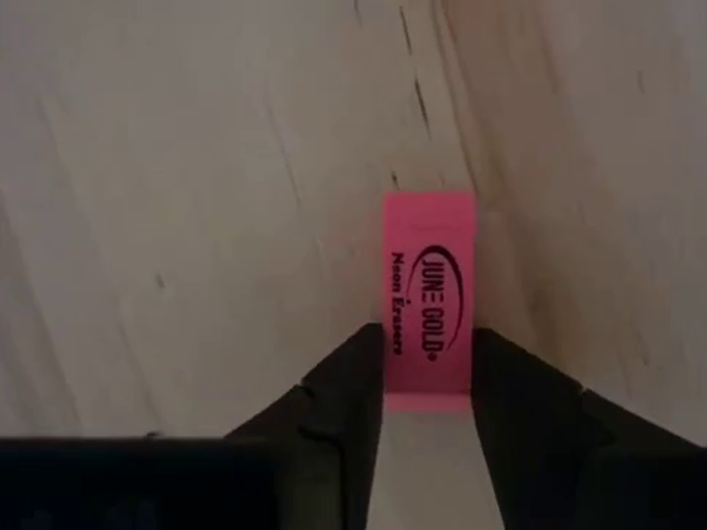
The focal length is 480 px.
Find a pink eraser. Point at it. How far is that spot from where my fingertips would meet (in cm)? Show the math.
Where the fingertips would meet: pixel (434, 352), depth ≈ 11.0 cm
Pink eraser: pixel (427, 218), depth ≈ 9.4 cm
Forward = object depth - fingertip depth = 9.4 - 11.0 = -1.6 cm
Right of the fingertips ≈ -0.3 cm
Down from the fingertips ≈ -2.9 cm
Total distance = sqrt(forward^2 + right^2 + down^2) = sqrt((-1.6)^2 + (-0.3)^2 + (-2.9)^2) = 3.3 cm
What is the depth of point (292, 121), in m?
0.10
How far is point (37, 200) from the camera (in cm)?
10.5
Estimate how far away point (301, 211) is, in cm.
10.1
